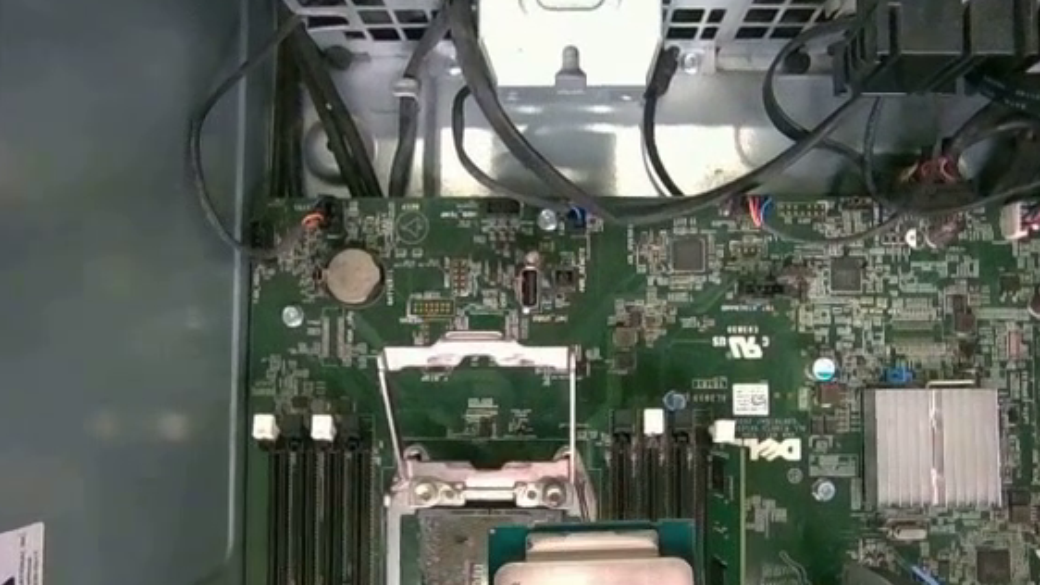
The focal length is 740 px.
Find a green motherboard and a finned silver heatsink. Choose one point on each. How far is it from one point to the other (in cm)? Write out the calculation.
Green motherboard: pixel (744, 352), depth: about 26.8 cm
Finned silver heatsink: pixel (933, 439), depth: about 25.5 cm
Offset in the image plane: about 7.0 cm
Depth offset = 26.8 - 25.5 = 1.3 cm
Total distance = sqrt(offset in the image plane^2 + depth offset^2) = sqrt(7.0^2 + 1.3^2) = 7.1 cm
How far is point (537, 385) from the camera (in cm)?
26.8
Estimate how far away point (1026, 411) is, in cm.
26.5
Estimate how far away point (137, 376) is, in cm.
20.4
